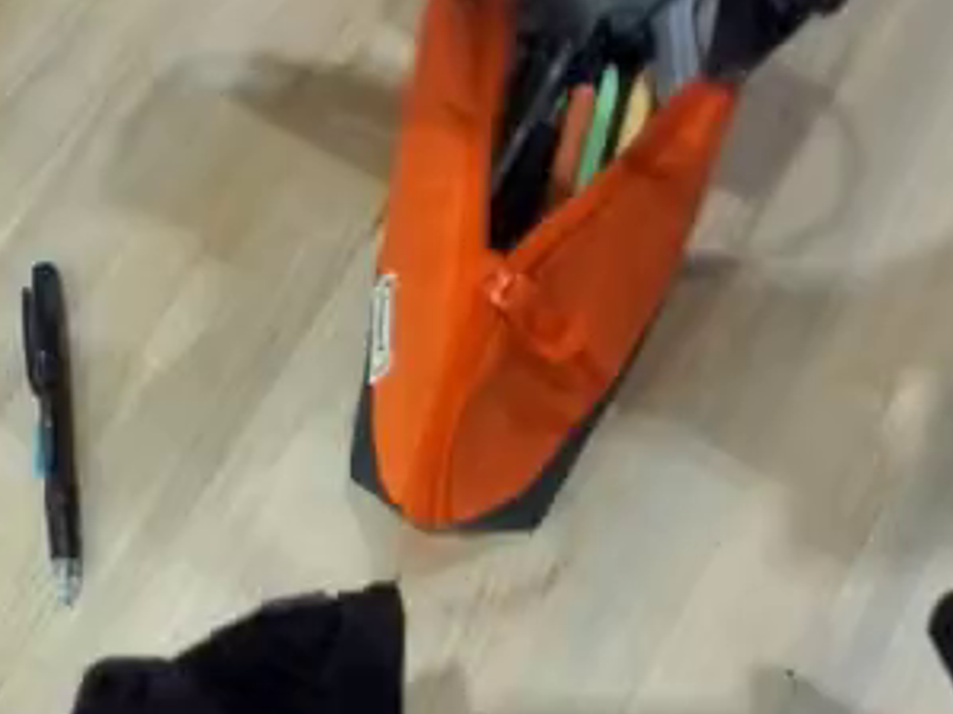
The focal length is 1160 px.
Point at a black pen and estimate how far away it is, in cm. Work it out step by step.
Position in the image: (49, 377)
Edge pixels: (40, 265), (65, 602)
Size in pixels = sqrt((65 - 40)^2 + (602 - 265)^2) = 338 px
Real size: about 14.0 cm
Depth = focal length * real size / size in pixels = 1160 * 14.0 / 338 = 48.0 cm
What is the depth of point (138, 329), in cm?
47.8
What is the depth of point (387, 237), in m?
0.419
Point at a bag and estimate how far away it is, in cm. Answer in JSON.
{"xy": [511, 326], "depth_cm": 37.5}
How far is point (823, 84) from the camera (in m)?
0.472
